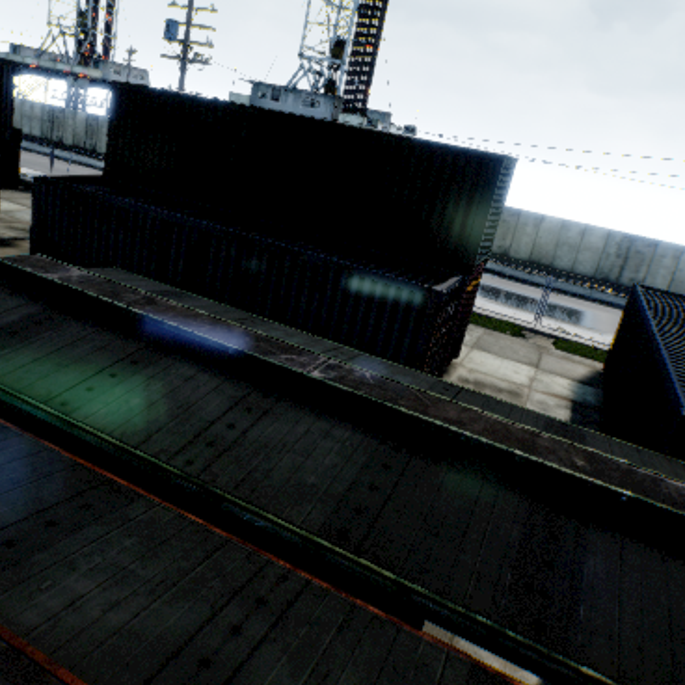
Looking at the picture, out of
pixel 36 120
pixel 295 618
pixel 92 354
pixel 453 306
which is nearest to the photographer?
pixel 295 618

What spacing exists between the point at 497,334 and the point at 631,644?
62.6 ft

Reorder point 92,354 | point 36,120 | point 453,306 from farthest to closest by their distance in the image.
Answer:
point 36,120 → point 453,306 → point 92,354

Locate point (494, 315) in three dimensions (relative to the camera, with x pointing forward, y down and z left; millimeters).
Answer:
(24359, -1126, -6034)

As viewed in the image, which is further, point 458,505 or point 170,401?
point 170,401

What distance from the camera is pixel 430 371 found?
48.4ft

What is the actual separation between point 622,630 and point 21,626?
2.99 m

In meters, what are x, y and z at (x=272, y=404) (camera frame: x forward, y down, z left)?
(4.73, 0.49, 0.56)

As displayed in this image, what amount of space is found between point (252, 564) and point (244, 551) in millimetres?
115

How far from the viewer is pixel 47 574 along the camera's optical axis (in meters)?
2.71

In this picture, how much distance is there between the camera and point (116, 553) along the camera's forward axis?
2.99 meters

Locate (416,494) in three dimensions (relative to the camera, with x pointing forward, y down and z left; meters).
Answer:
(4.08, 1.00, -0.48)

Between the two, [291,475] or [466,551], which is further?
[291,475]

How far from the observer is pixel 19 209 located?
24889mm

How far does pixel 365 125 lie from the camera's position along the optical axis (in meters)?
40.8

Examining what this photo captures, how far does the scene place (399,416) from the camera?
184 inches

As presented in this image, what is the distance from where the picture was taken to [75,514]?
126 inches

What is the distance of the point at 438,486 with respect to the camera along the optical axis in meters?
4.19

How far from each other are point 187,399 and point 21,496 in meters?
1.55

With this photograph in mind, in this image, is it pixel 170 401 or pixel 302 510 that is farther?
pixel 170 401

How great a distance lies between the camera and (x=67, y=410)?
4.25 m

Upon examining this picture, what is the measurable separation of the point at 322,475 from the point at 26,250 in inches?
757

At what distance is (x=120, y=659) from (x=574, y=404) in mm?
16062
